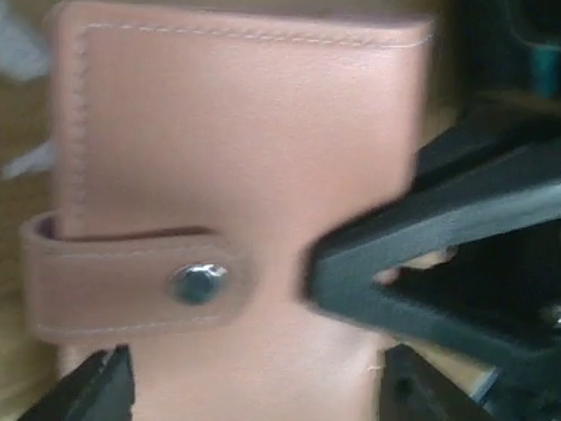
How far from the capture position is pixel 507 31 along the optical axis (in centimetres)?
29.2

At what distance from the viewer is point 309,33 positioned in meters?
0.11

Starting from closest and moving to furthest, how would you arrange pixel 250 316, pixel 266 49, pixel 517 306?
1. pixel 266 49
2. pixel 250 316
3. pixel 517 306

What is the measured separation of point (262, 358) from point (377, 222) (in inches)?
1.58

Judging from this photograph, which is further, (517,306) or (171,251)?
(517,306)

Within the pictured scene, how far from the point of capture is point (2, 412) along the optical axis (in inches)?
5.42

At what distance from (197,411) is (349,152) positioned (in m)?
0.07

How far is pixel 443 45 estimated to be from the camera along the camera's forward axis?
0.33 metres

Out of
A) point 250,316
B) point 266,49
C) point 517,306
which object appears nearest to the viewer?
point 266,49

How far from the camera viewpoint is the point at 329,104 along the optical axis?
115 millimetres

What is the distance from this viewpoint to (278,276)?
0.13 metres

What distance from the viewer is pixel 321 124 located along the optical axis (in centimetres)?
11.6

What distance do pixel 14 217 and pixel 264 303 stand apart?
0.06 metres

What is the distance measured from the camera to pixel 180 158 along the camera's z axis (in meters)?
0.11

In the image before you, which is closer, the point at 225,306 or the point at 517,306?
the point at 225,306

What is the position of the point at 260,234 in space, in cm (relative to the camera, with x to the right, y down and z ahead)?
(-0.4, 0.5, 12.1)

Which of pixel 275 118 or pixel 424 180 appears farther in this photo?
pixel 424 180

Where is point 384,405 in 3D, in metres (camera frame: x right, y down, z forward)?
(0.017, 0.032, 0.097)

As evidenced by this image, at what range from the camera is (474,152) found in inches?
5.90

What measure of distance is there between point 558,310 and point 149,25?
115 millimetres

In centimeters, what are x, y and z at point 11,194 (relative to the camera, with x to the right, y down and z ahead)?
(-6.5, -0.4, 13.6)

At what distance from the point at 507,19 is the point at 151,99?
0.808ft

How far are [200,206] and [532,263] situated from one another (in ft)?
0.29
